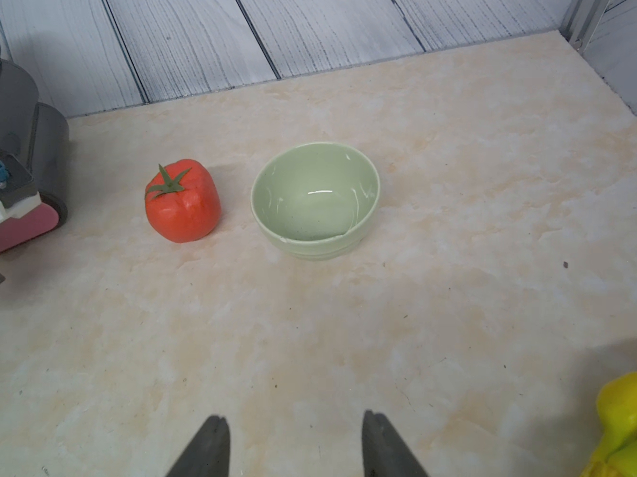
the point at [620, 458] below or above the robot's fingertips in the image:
below
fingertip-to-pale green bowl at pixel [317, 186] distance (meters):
0.25
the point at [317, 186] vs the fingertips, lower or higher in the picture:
higher
